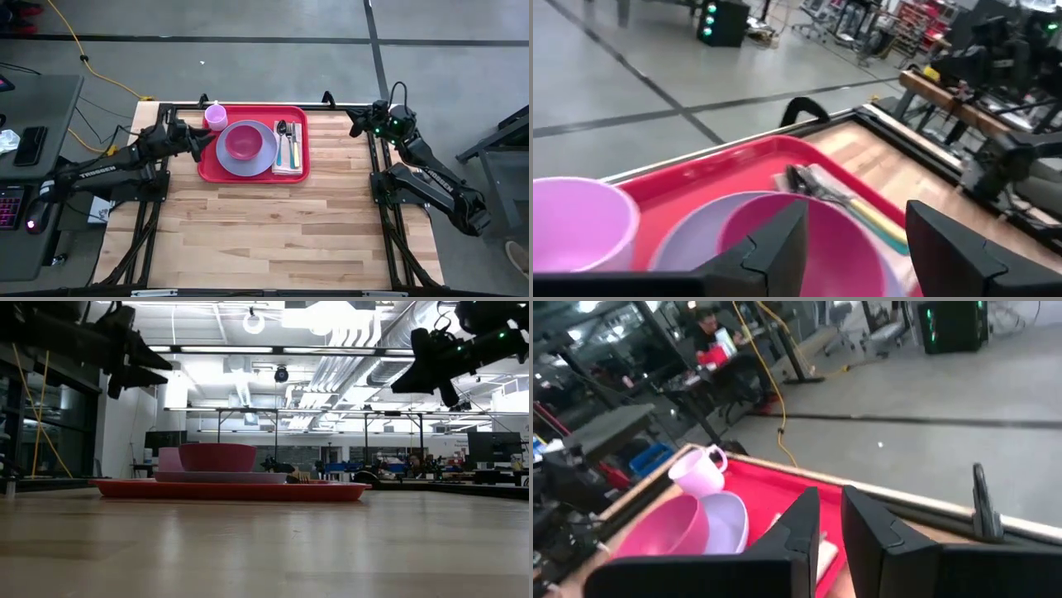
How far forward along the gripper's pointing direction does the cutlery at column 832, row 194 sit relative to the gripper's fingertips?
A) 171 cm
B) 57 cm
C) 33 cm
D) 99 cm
C)
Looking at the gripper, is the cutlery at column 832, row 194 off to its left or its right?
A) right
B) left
B)
